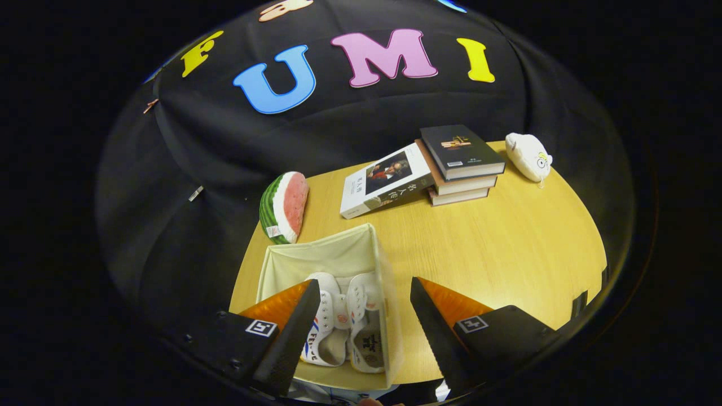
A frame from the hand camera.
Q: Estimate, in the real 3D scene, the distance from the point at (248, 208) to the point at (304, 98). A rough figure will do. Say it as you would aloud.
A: seventy-three centimetres
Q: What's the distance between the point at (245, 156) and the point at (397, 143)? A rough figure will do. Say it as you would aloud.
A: seventy-one centimetres
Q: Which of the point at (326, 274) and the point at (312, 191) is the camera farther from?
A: the point at (312, 191)
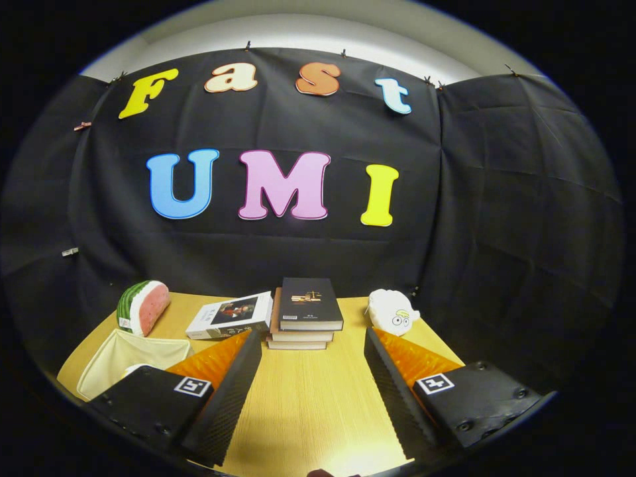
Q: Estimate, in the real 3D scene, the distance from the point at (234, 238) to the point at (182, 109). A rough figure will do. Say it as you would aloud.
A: seventy-two centimetres
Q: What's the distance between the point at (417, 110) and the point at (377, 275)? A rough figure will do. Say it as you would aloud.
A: one hundred one centimetres
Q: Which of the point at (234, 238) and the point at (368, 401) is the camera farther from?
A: the point at (234, 238)
